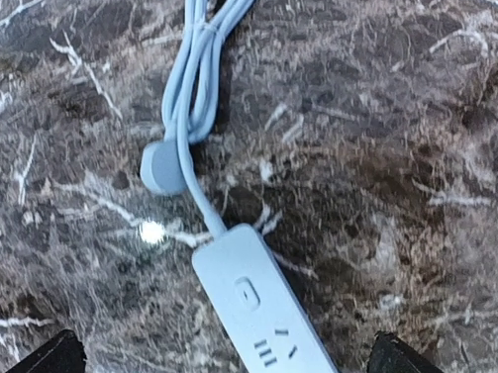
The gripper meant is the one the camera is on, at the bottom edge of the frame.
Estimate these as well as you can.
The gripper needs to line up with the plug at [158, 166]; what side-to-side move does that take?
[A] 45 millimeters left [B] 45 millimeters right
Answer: A
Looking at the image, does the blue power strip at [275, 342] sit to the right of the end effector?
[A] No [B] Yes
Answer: B
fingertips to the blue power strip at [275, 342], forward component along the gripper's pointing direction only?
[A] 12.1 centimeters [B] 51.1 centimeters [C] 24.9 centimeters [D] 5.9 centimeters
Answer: D
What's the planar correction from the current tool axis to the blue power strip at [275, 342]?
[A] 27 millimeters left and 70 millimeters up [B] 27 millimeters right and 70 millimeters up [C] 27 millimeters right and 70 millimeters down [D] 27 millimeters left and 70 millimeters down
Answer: C
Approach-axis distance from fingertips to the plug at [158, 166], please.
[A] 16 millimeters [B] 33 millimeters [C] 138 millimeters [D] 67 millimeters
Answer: C
